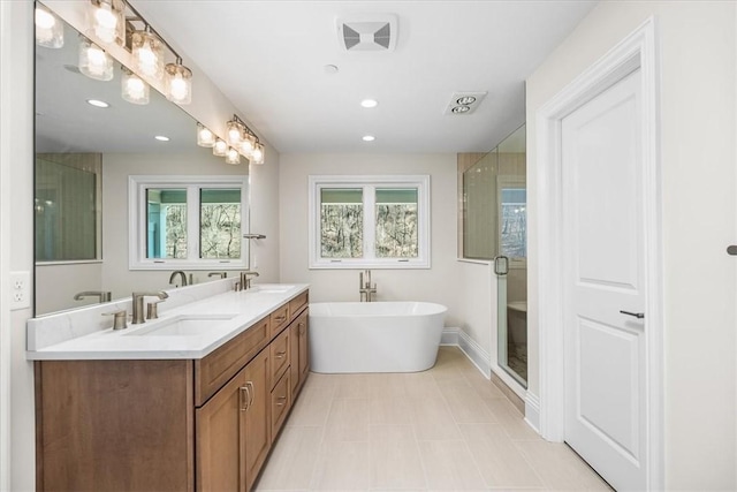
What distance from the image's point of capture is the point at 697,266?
4.10 feet

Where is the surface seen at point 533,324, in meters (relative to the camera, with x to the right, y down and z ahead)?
(1.13, 0.53, 2.42)

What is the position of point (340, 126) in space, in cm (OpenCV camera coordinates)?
(-28, -117, 348)

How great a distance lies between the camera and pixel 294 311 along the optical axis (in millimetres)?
2865

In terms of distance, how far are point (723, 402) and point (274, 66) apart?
107 inches

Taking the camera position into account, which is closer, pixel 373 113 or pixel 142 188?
pixel 142 188

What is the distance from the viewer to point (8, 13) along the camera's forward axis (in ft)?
3.79

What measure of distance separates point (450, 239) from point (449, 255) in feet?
0.68

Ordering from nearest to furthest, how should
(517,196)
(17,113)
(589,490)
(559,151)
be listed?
(17,113), (589,490), (559,151), (517,196)

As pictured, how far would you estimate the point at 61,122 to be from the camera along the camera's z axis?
140cm

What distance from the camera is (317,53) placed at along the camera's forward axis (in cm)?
218

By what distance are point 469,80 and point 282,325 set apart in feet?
7.21

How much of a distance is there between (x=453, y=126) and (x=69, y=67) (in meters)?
2.96

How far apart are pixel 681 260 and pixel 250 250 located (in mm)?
3037

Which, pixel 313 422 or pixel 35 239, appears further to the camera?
pixel 313 422

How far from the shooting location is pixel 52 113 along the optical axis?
1.35 m

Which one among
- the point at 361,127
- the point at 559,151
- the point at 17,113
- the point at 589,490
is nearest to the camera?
the point at 17,113

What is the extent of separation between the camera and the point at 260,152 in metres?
3.28

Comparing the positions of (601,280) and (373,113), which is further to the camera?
(373,113)

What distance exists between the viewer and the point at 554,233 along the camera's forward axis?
7.39ft

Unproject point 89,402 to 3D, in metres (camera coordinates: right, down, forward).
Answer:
(-0.96, 0.54, 1.22)

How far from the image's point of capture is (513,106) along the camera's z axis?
10.0 ft

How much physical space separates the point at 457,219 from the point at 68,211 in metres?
3.88
